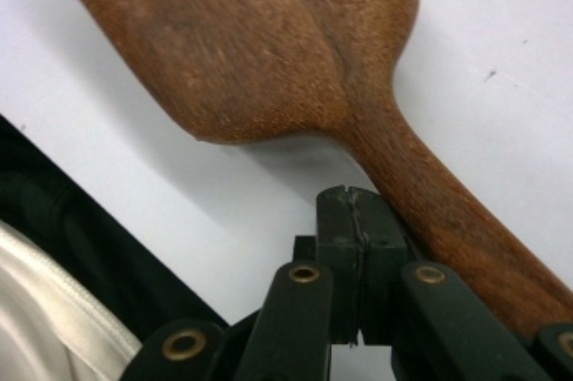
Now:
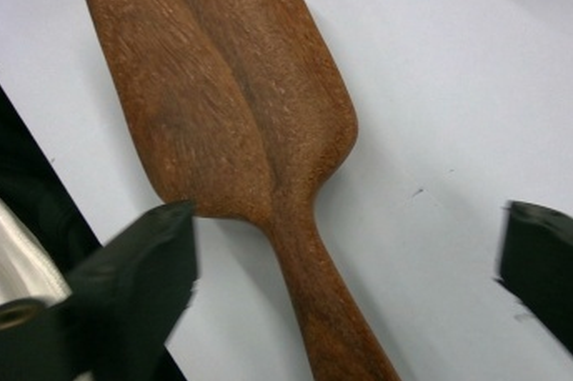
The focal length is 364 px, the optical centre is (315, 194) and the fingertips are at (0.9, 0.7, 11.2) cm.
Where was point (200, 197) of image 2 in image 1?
[247, 112]
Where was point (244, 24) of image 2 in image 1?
out of view
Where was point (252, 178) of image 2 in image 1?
[312, 69]
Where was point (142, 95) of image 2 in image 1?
out of view
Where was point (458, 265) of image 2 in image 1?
[563, 149]
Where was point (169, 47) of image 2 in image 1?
out of view
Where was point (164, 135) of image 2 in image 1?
[172, 41]
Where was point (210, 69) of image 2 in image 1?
out of view
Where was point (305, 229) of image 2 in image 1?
[396, 122]
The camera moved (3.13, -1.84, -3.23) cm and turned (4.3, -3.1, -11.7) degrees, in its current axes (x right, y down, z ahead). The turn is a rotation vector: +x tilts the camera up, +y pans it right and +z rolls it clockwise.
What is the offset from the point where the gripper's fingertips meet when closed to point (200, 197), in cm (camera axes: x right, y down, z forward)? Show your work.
In image 1: (247, 112)
Lens distortion: small
With the camera's turn undone = (247, 112) rotated by (-4.3, 3.1, 11.7) degrees = (283, 131)
Parallax in x = 283 - 200 = 83 px
Pixels from centre = 283 - 315 = -32 px
Depth = (focal length · move right - pixels from centre · move ahead) / parallax = (364 · 3.13 - (-32) · (-3.23)) / 83 = (1139.32 - 103.36) / 83 = 1035.96 / 83 = 12.5 cm
Right of the camera = (x - centre x) · depth / focal length = (200 - 315) · 12.5 / 364 = -3.9 cm
Down from the camera = (y - centre y) · depth / focal length = (197 - 194) · 12.5 / 364 = 0.1 cm
From the fingertips = (right, down, depth) - fingertips = (-3.9, 0.1, 12.5) - (0.9, 0.7, 11.2) = (-4.8, -0.6, 1.3) cm
Between the fingers? maybe
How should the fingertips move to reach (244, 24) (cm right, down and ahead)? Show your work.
In image 1: out of view, so can't triangulate
Estimated depth ≈ 13.8 cm
Right of the camera = (x - centre x) · depth / focal length = (244 - 315) · 13.8 / 364 = -2.7 cm
Down from the camera = (y - centre y) · depth / focal length = (24 - 194) · 13.8 / 364 = -6.4 cm
From the fingertips = (right, down, depth) - fingertips = (-2.7, -6.4, 13.8) - (0.9, 0.7, 11.2) = (-3.6, -7.1, 2.6) cm
Between the fingers? no
